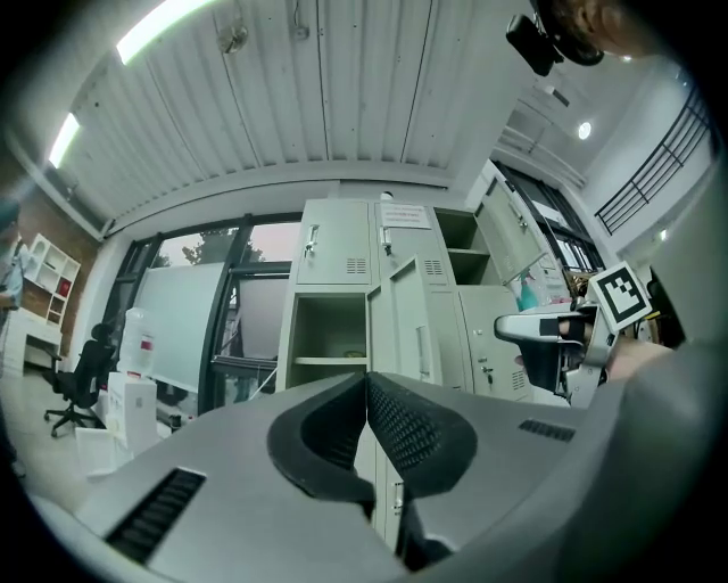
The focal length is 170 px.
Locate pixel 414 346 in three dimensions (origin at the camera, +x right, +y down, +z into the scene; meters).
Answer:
(0.107, 0.126, 0.357)

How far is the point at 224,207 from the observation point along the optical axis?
1616mm

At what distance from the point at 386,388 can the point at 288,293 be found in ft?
1.874

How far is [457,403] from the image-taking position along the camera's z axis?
6.3cm

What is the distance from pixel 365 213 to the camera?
74.9 cm

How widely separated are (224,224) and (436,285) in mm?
2440

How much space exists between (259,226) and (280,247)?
48.0 centimetres

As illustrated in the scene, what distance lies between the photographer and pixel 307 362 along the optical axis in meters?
0.538

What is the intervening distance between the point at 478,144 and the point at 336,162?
1397 millimetres

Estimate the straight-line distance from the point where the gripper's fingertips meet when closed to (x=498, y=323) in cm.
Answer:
18.0

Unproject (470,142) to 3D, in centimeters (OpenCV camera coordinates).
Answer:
(94.7, -132.1, 113.3)

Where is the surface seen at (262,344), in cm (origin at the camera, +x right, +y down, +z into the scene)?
(-90.0, 48.6, 133.3)

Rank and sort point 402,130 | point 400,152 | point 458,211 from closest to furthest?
point 458,211, point 402,130, point 400,152

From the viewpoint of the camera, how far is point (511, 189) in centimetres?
184.6

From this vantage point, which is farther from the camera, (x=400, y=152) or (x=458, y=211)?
(x=400, y=152)

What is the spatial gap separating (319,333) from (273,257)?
1172 mm

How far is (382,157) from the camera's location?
61.27 inches

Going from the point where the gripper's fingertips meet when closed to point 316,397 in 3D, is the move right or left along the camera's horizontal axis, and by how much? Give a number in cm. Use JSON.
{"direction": "left", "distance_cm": 3.1}

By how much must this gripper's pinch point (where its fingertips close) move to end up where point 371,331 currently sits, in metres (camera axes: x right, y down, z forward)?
(0.011, 0.086, 0.437)

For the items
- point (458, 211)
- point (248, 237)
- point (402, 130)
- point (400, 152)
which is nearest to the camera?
point (458, 211)

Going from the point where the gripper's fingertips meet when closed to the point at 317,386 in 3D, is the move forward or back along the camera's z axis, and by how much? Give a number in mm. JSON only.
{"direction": "back", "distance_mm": 24}

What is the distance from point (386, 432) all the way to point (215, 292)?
1835mm

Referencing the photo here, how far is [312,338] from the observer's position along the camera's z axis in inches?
27.97

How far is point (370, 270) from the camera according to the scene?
63.2 cm

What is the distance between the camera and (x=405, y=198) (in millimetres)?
1558

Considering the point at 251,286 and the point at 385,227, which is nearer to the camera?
the point at 385,227

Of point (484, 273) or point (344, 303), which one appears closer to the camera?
point (344, 303)
